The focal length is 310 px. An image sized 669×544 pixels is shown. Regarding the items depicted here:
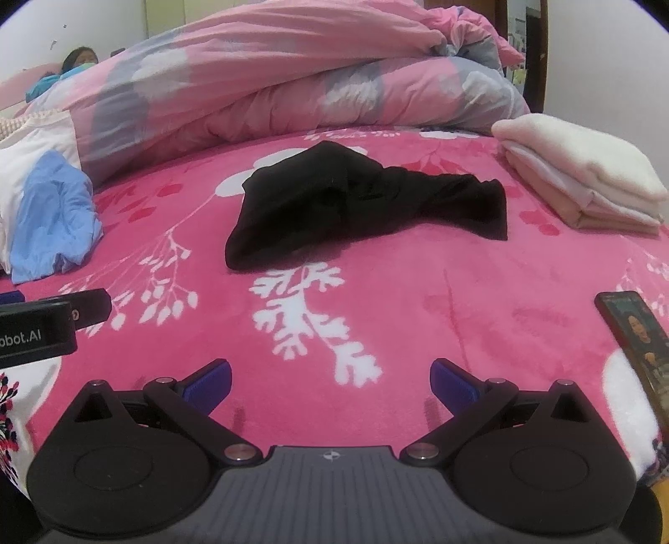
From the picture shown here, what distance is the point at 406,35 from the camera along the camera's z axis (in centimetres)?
52.6

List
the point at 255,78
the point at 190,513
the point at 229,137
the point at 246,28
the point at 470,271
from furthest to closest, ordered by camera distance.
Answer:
the point at 229,137 > the point at 255,78 > the point at 246,28 > the point at 470,271 > the point at 190,513

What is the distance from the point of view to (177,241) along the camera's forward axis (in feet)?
1.074

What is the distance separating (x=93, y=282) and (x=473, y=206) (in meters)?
0.419

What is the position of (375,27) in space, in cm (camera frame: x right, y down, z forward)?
(9.2, -54.9, 48.8)

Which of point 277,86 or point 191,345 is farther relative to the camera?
point 277,86

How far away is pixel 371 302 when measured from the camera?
0.734 ft

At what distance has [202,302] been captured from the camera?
0.237m

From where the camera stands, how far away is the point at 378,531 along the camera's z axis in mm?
36

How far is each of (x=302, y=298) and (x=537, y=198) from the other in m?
0.397

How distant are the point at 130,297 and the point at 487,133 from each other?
816mm

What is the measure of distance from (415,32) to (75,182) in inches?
30.36

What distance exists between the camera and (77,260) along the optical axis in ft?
0.952

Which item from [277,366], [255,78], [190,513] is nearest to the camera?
[190,513]

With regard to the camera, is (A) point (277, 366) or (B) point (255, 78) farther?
(B) point (255, 78)

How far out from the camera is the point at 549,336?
183 millimetres

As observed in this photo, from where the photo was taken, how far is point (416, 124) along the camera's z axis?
2.135 ft

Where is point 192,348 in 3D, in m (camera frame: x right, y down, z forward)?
(-0.097, 0.043, 0.200)

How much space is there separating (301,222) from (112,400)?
21.1 centimetres

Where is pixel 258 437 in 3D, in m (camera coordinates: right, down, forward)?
(-0.039, 0.080, 0.150)

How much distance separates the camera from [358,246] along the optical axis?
0.923 ft

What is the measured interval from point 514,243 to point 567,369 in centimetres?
16.0
